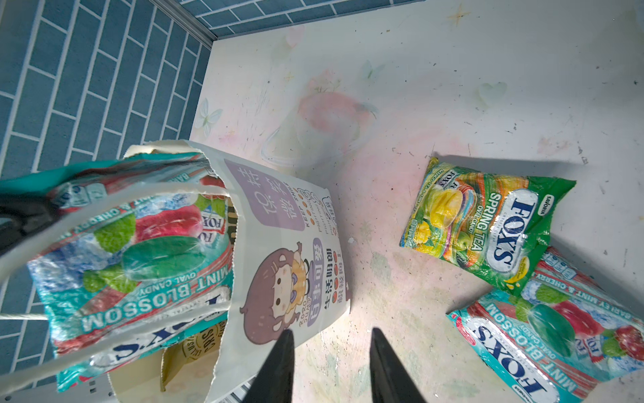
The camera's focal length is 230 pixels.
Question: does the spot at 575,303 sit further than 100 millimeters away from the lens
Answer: Yes

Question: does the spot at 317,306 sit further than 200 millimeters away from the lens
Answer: Yes

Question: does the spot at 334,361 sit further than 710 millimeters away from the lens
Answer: No

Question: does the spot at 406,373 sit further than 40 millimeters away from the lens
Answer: Yes

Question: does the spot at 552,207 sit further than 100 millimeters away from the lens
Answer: Yes

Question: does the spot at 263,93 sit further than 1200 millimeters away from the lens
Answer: No

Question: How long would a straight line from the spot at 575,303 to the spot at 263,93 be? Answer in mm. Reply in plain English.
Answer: The actual distance between the spot at 575,303 and the spot at 263,93 is close to 623 millimeters.

